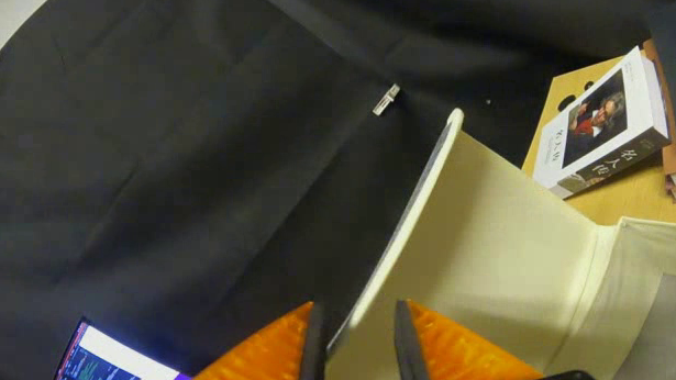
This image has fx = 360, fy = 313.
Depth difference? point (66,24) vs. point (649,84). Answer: approx. 49.4 cm
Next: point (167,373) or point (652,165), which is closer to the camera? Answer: point (652,165)
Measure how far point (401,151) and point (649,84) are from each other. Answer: approx. 73.7 cm
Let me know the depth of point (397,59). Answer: approx. 94.1 cm
